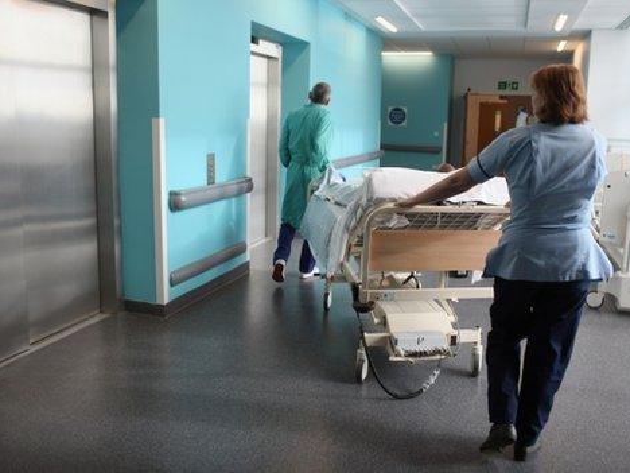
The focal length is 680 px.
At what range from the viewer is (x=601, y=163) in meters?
2.52

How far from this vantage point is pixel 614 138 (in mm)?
9271

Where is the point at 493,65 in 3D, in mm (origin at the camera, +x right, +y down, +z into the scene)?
(3540, -3395, 13237)

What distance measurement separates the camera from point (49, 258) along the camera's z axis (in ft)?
13.2

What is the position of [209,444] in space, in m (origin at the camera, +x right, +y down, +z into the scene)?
(-0.44, 0.87, 2.85)

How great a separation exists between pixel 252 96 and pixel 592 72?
5.19 metres

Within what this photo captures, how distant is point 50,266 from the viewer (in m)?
4.04

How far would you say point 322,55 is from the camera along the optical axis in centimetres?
728

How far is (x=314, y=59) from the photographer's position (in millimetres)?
7000

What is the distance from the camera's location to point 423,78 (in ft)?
41.9

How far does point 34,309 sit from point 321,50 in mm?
4380

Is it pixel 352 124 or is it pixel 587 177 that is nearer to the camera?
pixel 587 177

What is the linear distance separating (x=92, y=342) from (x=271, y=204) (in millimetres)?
3353

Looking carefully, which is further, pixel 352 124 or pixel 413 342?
pixel 352 124

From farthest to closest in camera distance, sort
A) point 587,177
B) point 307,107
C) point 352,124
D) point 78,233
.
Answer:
point 352,124, point 307,107, point 78,233, point 587,177

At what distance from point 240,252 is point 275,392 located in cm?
230

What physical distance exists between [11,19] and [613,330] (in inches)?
162

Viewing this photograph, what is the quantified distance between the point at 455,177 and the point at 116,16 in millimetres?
2618

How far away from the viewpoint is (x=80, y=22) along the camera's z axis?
4084mm

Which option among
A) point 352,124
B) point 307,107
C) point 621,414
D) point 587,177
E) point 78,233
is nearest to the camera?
point 587,177

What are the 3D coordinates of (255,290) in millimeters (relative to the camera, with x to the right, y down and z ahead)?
(-460, 415, 5245)

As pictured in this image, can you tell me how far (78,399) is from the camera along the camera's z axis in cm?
326

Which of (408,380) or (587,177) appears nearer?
(587,177)
